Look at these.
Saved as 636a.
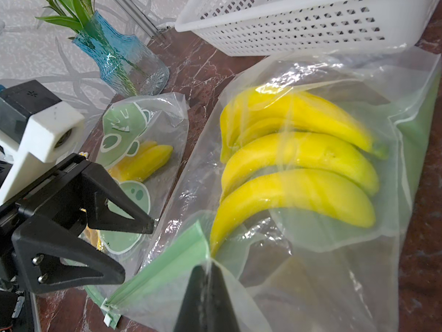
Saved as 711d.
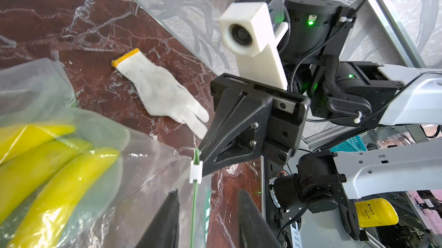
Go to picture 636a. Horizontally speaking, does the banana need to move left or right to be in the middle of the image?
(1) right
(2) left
2
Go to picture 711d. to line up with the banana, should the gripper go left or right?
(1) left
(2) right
1
